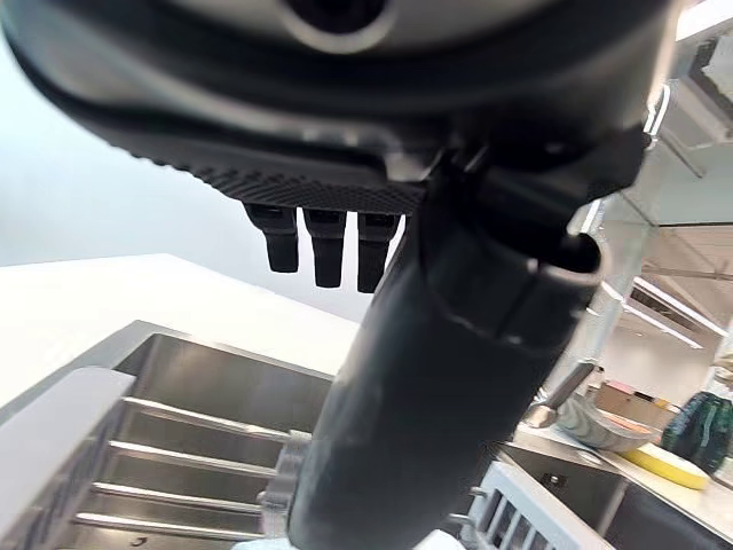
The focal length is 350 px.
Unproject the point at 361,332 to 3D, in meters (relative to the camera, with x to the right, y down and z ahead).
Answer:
(-0.005, 0.009, 0.073)

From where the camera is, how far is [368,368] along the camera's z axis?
0.068 metres

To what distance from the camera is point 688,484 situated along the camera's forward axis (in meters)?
0.590

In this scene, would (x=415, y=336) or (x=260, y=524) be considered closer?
(x=415, y=336)

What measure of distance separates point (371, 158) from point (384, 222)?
2.51 inches

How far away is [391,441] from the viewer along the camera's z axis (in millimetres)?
69

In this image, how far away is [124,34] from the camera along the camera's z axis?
40 millimetres

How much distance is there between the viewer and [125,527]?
7.92 inches

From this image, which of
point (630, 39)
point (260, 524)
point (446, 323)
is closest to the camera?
point (630, 39)

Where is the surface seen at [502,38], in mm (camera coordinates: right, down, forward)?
(14, -29, 41)

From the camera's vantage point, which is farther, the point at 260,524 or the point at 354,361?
the point at 260,524

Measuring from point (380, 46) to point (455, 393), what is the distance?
0.054 metres

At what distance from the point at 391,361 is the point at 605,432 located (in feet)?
2.322

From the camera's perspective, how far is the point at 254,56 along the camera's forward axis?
43mm

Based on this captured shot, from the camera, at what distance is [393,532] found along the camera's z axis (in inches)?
3.15

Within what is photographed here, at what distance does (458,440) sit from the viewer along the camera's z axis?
0.066 m

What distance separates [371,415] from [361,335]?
0.052ft

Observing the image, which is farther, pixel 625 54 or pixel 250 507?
pixel 250 507

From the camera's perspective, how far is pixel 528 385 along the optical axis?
2.42 inches

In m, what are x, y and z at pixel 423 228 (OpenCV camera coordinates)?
(0.007, -0.010, 0.061)

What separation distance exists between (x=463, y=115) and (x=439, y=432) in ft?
0.178

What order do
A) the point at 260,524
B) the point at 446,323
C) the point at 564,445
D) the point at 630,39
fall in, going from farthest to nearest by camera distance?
1. the point at 564,445
2. the point at 260,524
3. the point at 446,323
4. the point at 630,39
